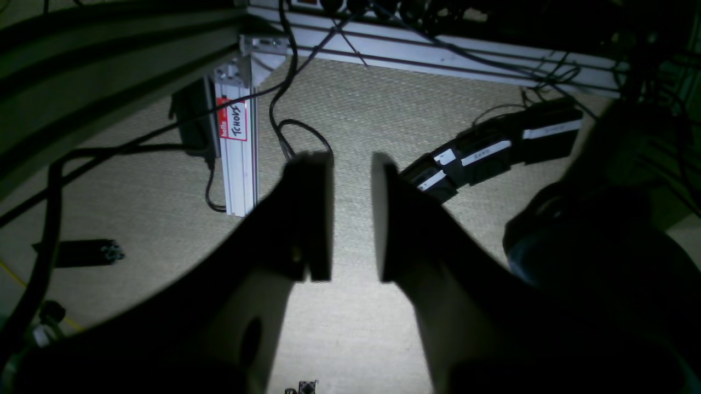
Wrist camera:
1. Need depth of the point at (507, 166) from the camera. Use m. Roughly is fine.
~0.66 meters.
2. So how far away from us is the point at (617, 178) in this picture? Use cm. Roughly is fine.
~69 centimeters.
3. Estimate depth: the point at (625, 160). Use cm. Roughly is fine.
~66 centimeters.
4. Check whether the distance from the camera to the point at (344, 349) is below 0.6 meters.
No.
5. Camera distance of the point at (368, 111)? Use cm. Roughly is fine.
~64 centimeters.
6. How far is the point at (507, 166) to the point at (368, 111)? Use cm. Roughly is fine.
~33 centimeters.
